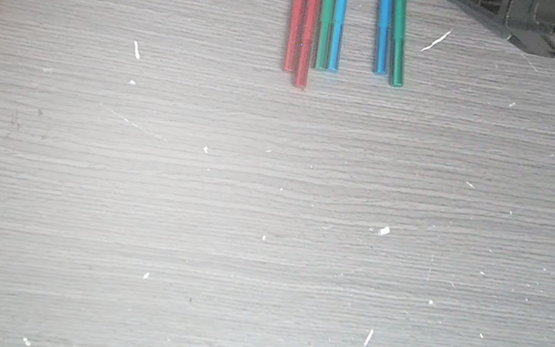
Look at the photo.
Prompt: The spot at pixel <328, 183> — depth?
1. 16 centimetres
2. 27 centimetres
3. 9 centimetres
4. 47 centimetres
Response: 2

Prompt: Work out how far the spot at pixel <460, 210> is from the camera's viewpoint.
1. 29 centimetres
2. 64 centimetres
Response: 1

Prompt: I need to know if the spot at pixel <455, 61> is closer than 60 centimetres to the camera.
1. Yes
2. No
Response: 1

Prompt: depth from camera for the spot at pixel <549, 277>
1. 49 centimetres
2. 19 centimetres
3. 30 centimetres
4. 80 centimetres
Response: 3

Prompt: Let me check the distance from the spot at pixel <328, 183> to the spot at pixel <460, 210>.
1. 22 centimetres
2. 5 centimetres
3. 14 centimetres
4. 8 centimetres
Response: 4

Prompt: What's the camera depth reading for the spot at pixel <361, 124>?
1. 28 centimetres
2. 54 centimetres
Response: 1

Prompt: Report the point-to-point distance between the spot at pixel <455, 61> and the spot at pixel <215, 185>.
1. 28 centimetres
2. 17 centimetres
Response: 2

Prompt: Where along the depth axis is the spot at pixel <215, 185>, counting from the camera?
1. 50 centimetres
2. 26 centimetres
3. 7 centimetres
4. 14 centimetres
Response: 2

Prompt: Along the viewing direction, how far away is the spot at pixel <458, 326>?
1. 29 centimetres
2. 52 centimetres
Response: 1

